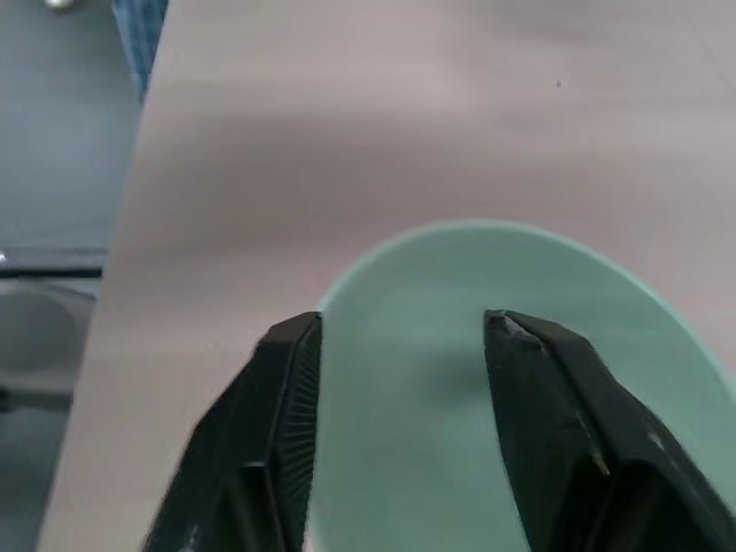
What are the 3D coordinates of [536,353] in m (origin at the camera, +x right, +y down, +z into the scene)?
(0.028, 0.013, 0.074)

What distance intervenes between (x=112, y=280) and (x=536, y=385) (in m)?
0.194

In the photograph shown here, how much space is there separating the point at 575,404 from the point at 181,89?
277 millimetres

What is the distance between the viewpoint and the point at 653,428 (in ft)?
0.198

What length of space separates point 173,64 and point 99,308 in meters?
0.162

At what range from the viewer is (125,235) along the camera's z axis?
0.216 metres

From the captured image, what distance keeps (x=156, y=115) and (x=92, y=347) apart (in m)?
0.138

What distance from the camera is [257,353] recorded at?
2.91 inches

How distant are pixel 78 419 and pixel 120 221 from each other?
0.309ft

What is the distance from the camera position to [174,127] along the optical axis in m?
0.253

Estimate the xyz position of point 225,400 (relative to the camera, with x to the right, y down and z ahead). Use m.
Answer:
(-0.020, 0.018, 0.066)

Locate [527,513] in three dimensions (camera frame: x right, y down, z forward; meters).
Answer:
(0.027, 0.039, 0.074)

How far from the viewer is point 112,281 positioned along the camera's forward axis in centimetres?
20.4

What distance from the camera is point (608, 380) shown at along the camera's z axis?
6.6cm

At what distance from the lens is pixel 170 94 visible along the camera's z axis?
26.3 cm

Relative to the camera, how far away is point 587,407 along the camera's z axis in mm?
61

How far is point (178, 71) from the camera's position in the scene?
0.272 meters
